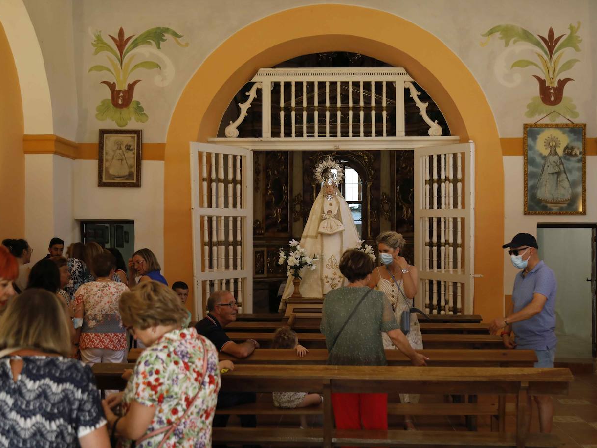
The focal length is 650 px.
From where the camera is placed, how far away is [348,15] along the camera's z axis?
8.60 meters

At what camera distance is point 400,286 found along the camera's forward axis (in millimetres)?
5348

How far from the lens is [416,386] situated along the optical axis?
12.5 feet

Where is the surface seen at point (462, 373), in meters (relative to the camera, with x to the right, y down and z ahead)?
(0.94, 0.86, 3.73)

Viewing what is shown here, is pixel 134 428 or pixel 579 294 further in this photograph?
pixel 579 294

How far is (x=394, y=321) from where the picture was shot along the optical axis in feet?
13.4

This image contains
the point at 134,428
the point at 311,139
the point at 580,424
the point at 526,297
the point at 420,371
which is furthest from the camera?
the point at 311,139

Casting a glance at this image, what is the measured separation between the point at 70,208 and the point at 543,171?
621 cm

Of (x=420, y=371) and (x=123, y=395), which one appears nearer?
(x=123, y=395)

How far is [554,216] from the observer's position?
8.42 metres

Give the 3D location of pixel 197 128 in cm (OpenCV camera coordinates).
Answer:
(-134, -127, 863)

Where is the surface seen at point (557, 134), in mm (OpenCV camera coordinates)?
(3356, -1164, 8398)

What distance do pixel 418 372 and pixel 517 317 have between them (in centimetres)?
157

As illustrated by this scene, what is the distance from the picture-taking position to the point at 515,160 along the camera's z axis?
333 inches

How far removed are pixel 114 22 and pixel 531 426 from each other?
6.99 m

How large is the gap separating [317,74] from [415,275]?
458cm

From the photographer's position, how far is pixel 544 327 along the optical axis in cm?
505

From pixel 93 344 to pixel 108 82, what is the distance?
4.76 meters

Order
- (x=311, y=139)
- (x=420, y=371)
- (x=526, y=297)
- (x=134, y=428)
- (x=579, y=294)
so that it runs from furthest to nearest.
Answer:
(x=579, y=294)
(x=311, y=139)
(x=526, y=297)
(x=420, y=371)
(x=134, y=428)

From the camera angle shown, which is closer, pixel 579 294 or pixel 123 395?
pixel 123 395

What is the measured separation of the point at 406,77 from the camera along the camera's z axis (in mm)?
9125

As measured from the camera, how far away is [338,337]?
409cm

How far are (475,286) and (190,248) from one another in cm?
377
